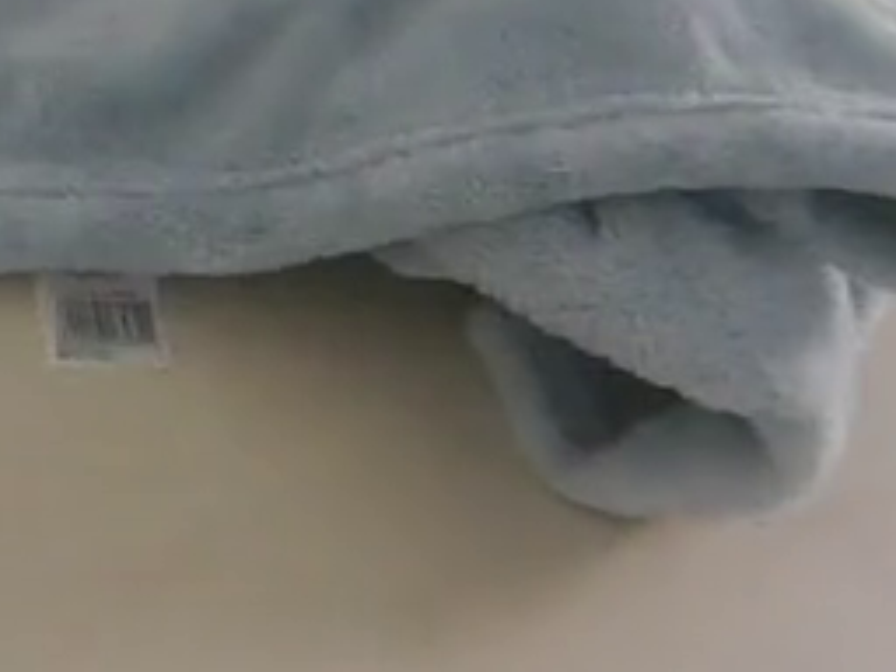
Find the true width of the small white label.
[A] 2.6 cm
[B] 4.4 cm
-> A
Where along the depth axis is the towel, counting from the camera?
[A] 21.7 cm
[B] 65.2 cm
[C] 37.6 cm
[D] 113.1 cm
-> C
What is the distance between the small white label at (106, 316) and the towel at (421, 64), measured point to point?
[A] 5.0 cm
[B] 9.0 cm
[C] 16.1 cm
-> B
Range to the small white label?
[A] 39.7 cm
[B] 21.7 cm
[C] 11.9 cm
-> A
